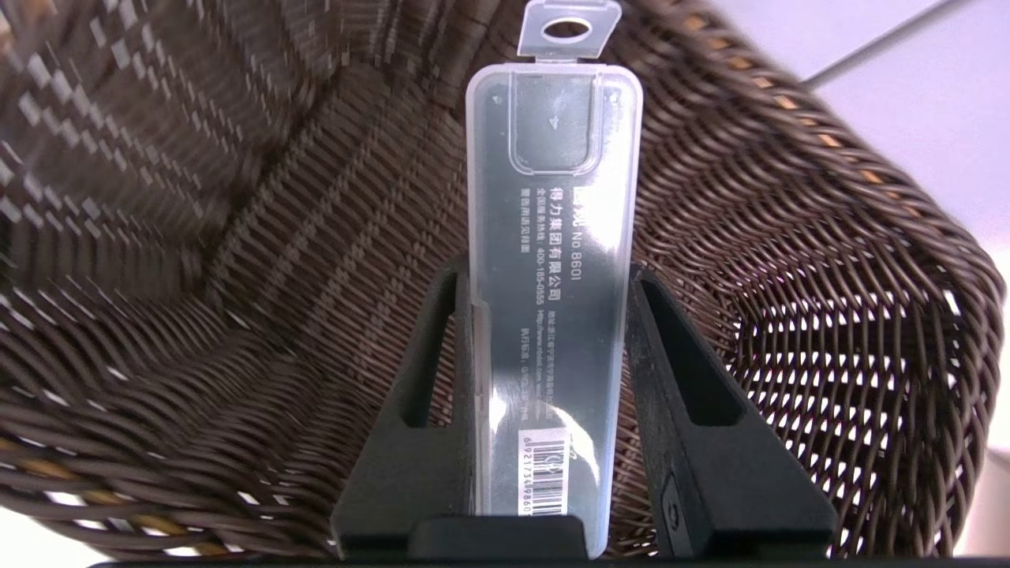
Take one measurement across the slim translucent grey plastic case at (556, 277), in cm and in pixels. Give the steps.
Actual span ≈ 4.9 cm
Opposite edges: (470, 275), (627, 279)
Span in the image = √((627 − 470)² + (279 − 275)²) = 157 px
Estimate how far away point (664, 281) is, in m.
0.25
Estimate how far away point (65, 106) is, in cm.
11.8
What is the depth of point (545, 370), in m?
0.16
